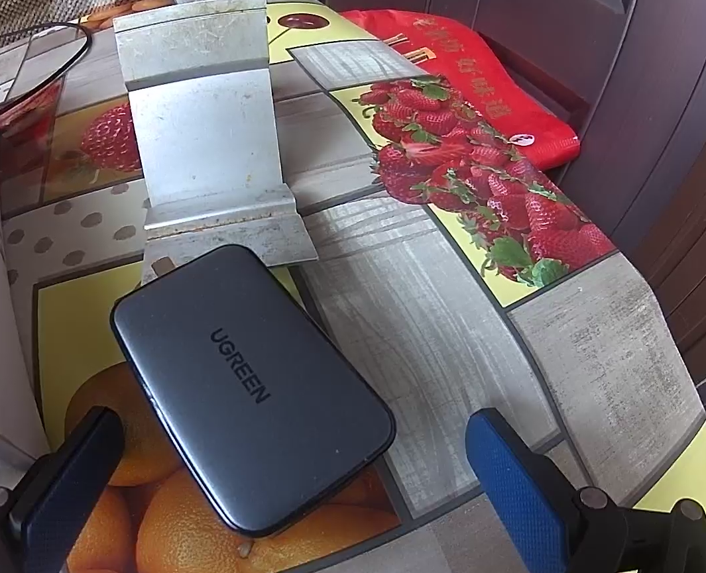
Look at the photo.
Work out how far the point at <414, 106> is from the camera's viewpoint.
~20.1 centimeters.
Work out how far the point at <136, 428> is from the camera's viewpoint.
~10.0 centimeters.
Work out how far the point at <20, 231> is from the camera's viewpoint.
~13.2 centimeters.
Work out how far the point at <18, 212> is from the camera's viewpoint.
~13.8 centimeters.
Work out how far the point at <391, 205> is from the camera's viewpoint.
~15.9 centimeters.
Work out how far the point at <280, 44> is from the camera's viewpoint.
~23.9 centimeters.
